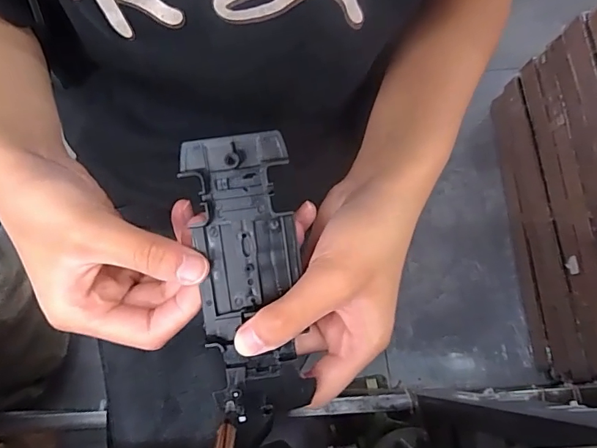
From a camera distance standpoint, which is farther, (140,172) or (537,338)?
(537,338)

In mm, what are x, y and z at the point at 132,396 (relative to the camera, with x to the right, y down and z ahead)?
(-148, 153, 403)

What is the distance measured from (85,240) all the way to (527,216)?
3.239 ft

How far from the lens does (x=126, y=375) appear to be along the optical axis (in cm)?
40.8

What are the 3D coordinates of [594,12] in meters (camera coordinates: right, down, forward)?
(0.501, -0.358, 0.767)

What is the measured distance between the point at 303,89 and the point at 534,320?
880mm

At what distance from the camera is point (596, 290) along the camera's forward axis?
78.7 cm

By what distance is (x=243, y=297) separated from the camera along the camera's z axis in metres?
0.209

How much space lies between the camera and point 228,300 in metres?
0.209

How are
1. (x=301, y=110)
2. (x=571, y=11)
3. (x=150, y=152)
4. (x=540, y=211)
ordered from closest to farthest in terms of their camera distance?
(x=301, y=110), (x=150, y=152), (x=571, y=11), (x=540, y=211)

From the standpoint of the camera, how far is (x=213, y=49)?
0.309 metres

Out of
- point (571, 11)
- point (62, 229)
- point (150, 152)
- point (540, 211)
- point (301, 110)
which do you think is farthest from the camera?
point (540, 211)

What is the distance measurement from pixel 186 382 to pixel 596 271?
2.394 feet

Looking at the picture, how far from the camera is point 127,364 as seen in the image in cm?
40.8

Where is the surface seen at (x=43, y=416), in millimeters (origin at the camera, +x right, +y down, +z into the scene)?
(-491, 369, 869)

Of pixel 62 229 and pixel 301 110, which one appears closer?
pixel 62 229

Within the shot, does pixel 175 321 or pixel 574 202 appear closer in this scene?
pixel 175 321

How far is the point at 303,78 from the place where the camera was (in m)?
0.300

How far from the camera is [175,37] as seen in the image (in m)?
0.307

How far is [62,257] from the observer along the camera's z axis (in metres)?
0.198

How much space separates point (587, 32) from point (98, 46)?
82.3cm

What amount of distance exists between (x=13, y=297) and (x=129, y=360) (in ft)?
1.744

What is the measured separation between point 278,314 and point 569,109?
86.5cm
